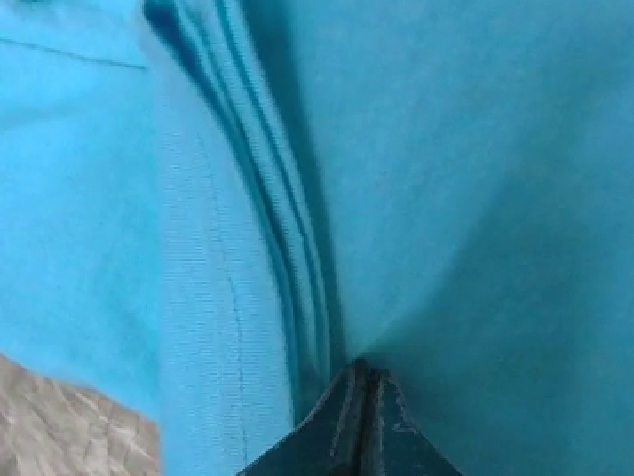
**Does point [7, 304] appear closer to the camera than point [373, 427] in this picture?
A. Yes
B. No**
B

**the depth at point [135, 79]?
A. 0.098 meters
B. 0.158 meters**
B

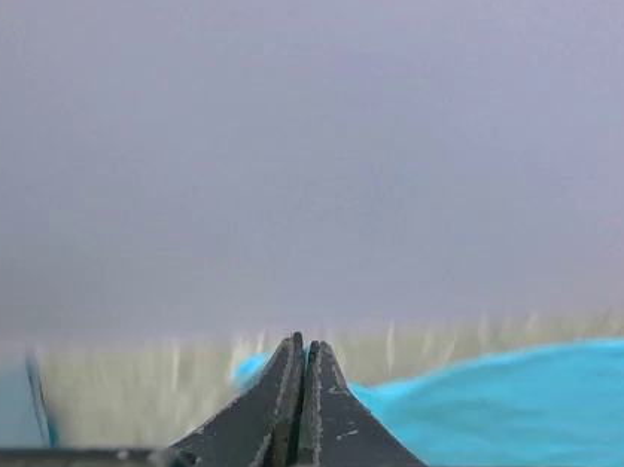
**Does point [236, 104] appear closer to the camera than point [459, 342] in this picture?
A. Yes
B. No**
A

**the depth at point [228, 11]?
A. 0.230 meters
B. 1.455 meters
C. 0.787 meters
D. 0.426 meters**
D

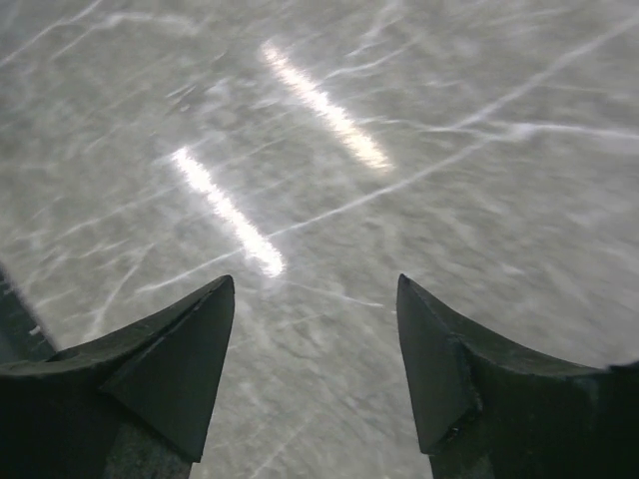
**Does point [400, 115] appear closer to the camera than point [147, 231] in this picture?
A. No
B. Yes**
B

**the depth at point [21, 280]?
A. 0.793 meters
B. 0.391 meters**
B

